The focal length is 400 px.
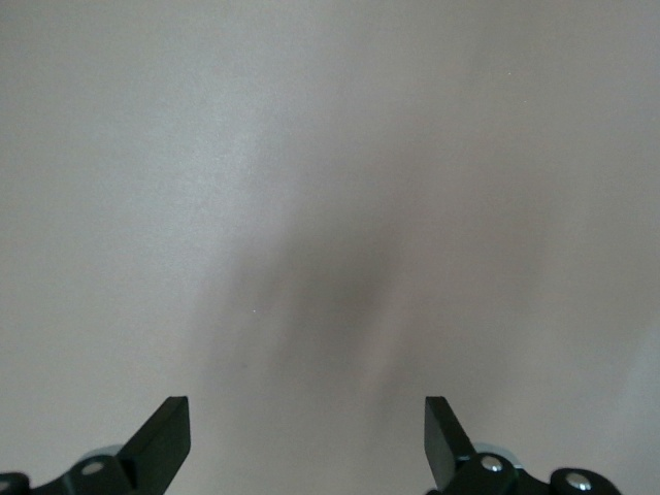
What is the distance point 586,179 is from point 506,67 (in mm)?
124

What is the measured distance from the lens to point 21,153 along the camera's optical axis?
28.0 cm

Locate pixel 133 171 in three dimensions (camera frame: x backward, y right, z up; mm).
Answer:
(-293, -147, 59)

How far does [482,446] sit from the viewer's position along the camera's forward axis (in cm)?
35.7

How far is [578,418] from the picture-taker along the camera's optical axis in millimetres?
381

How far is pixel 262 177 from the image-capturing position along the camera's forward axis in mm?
309

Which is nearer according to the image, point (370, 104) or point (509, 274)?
point (370, 104)

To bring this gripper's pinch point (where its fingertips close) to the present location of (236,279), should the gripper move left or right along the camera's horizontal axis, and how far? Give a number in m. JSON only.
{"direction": "left", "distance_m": 0.066}

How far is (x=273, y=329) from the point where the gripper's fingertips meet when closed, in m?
0.164

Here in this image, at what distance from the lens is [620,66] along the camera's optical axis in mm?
349

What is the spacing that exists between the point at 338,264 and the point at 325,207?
0.047m

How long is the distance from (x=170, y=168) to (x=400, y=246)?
190 mm

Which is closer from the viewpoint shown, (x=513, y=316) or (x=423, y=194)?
(x=423, y=194)

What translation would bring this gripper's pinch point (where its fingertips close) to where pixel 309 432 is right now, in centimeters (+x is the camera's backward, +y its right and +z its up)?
(-17.5, -1.0, -9.2)

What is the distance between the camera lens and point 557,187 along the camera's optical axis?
1.154 ft

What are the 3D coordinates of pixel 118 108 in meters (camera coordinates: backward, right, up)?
(-0.287, -0.156, 0.104)

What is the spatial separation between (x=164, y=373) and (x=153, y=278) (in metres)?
0.076

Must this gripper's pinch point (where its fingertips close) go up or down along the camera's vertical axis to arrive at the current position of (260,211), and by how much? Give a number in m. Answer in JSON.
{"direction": "up", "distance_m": 0.093}

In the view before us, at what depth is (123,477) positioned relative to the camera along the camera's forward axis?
0.100m

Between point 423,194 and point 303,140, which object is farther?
point 423,194

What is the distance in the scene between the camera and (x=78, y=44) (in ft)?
0.912

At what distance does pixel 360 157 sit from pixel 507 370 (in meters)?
0.235

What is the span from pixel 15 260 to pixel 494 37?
0.408 m

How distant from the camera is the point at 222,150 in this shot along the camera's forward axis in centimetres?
30.2

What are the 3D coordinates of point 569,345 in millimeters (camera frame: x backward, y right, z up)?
(-372, 222, -88)
